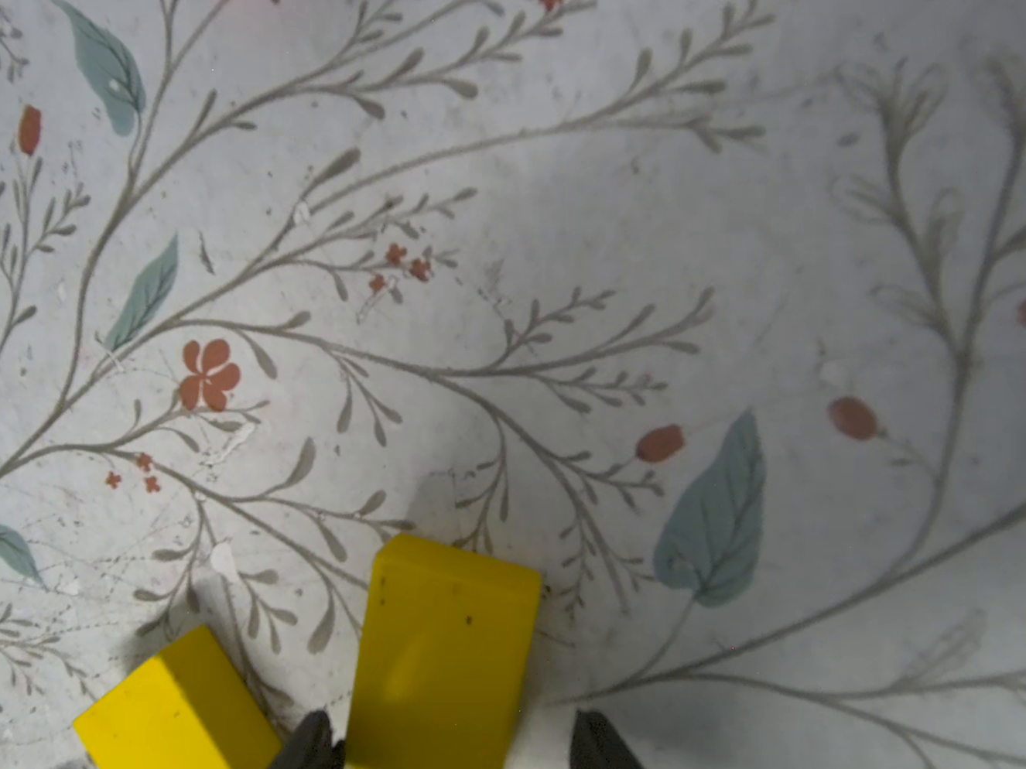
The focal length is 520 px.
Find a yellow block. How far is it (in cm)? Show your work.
Pixel: (453, 604)
Opposite edges: (351, 711), (510, 742)
Apparent span = √((510 − 351)² + (742 − 711)²) = 162 px
True span ≈ 2.9 cm
Depth = focal length × true span ÷ apparent span = 520 × 2.9 ÷ 162 = 9.3 cm
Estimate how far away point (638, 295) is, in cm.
9.4
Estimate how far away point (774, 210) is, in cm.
8.8
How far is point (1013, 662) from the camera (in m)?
0.086
